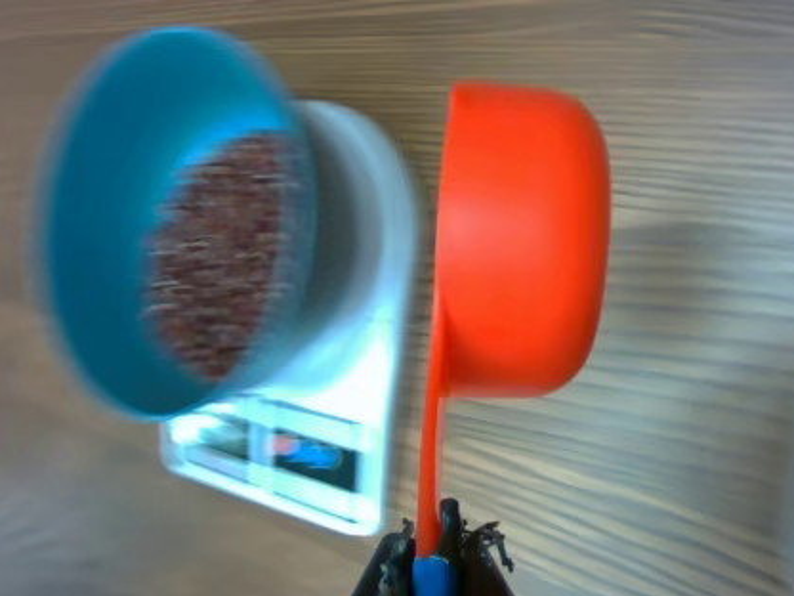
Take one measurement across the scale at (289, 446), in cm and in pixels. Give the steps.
Real size ≈ 21.2 cm
Edge pixels: (261, 503), (386, 138)
Size in the image = √((386 − 261)² + (503 − 138)²) = 386 px
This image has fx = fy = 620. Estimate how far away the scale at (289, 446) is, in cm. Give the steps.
Depth = focal length × real size ÷ size in the image = 620 × 21.2 ÷ 386 = 34.1 cm
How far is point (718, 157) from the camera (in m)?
0.26
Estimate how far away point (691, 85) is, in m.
0.26
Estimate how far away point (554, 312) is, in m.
0.10
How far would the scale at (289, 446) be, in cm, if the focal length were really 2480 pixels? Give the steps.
Depth = focal length × real size ÷ size in the image = 2480 × 21.2 ÷ 386 = 136.2 cm
